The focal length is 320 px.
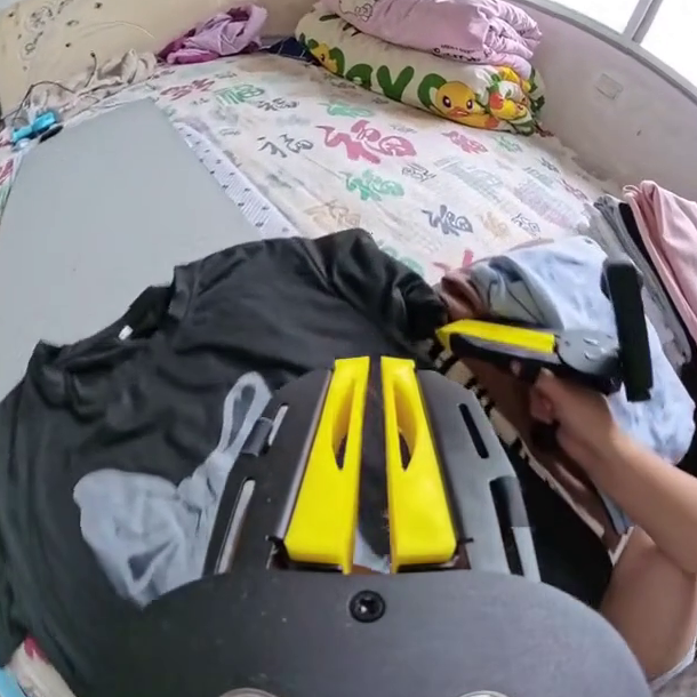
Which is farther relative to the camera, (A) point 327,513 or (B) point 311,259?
(B) point 311,259

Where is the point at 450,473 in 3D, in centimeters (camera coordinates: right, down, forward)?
(2.5, 3.1, 7.4)

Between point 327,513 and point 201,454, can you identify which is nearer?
point 327,513

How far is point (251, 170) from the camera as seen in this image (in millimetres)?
574

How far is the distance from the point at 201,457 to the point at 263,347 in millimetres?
137

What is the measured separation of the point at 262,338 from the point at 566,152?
1.597 m

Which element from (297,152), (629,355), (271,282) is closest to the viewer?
(629,355)

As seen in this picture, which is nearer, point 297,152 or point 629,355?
point 629,355

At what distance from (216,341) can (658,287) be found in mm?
844

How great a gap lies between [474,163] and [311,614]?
0.960 meters

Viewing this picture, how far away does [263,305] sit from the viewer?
38.5 cm

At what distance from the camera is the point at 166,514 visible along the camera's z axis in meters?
0.260

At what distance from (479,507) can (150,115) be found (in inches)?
46.88

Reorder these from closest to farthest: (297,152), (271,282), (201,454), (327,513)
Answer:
1. (327,513)
2. (201,454)
3. (271,282)
4. (297,152)

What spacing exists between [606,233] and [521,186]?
0.269m

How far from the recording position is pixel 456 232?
54.6cm

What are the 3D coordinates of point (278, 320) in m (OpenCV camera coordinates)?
(-0.084, -0.033, 0.379)

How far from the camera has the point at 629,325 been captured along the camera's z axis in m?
0.219

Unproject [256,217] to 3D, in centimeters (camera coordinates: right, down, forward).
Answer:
(-15.4, -21.4, 49.4)

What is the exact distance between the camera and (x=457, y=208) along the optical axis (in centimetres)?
59.4

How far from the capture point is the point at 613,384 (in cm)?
23.3

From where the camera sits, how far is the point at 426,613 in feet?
0.138

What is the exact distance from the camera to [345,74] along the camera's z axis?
104.7cm
